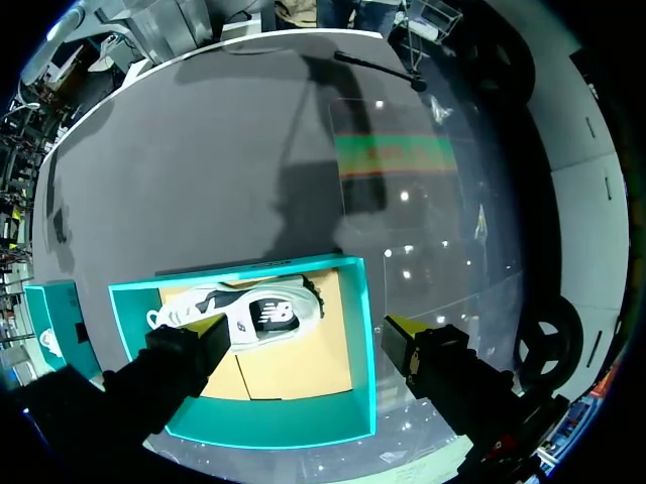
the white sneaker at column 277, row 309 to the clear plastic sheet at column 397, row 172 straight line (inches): 13
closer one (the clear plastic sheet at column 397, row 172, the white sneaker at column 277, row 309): white sneaker
